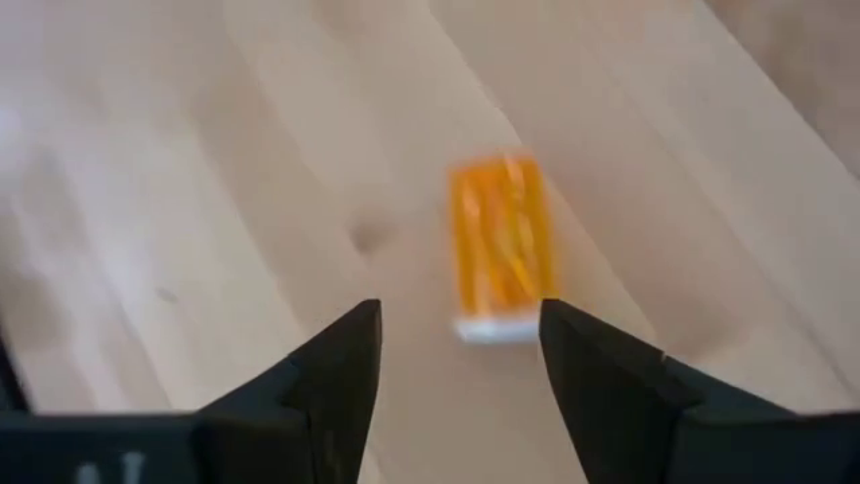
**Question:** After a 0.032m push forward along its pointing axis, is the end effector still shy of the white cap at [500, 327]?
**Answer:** yes

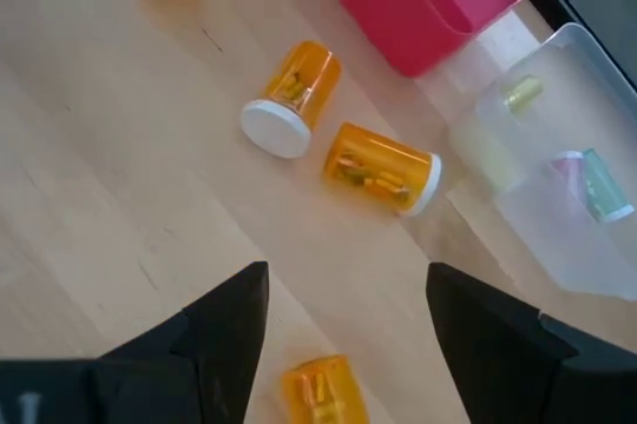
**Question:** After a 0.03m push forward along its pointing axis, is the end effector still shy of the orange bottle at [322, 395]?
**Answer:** yes

